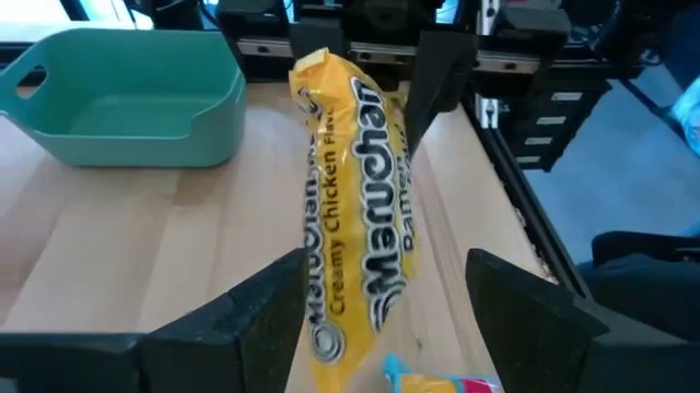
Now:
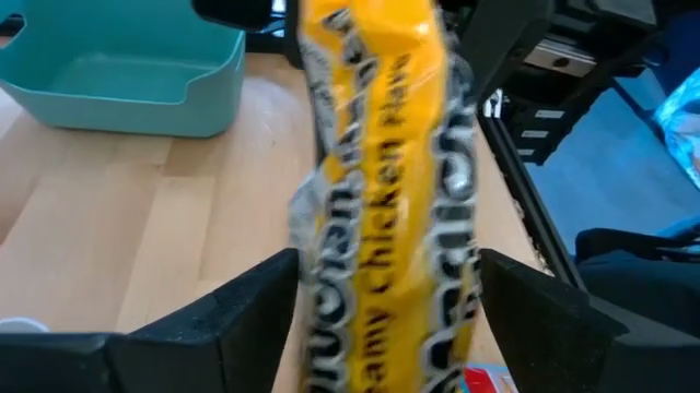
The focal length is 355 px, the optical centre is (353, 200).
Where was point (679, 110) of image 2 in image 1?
[697, 104]
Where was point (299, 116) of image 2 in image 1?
[299, 140]
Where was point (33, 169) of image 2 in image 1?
[55, 206]
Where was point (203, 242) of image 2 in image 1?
[211, 266]
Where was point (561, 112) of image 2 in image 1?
[563, 118]
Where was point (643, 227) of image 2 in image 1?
[669, 228]
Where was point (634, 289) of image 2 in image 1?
[651, 292]
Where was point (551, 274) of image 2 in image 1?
[555, 281]
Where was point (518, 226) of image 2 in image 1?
[520, 234]
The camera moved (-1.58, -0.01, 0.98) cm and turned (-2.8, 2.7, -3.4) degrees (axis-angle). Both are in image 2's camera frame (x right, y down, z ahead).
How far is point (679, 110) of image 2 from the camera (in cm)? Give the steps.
Match in image 1: (697, 104)
Lens distortion: small
Corrected for the turn = (697, 104) rotated by (2.8, -2.7, 3.4) degrees = (675, 109)
Disparity in x = 675 − 679 = -4 px, too small to triangulate
Depth by eye ≈ 191.0 cm
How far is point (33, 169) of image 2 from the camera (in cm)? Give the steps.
Match in image 1: (55, 206)
Lens distortion: small
Corrected for the turn = (55, 206) rotated by (2.8, -2.7, 3.4) degrees = (25, 170)
Disparity in x = 25 − 33 = -8 px, too small to triangulate
Depth by eye ≈ 29.8 cm
